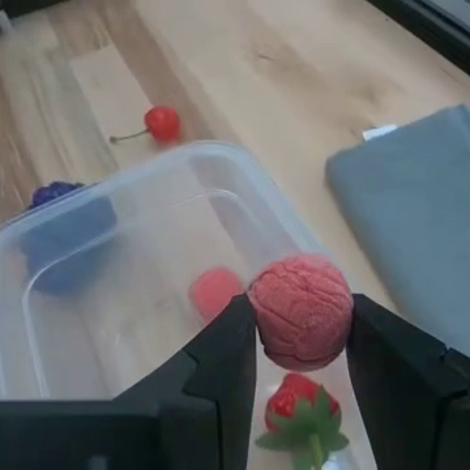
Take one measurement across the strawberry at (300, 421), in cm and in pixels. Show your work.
Real size: about 3.5 cm
Endpoints: (267, 401), (341, 448)
Size in pixels = sqrt((341 - 267)^2 + (448 - 401)^2) = 88 px
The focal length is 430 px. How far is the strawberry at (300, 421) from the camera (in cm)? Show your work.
Depth = focal length * real size / size in pixels = 430 * 3.5 / 88 = 17.1 cm
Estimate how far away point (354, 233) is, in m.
0.257
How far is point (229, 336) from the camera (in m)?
0.080
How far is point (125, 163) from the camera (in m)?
0.304
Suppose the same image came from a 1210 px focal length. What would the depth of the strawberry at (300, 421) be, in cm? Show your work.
Depth = focal length * real size / size in pixels = 1210 * 3.5 / 88 = 48.1 cm
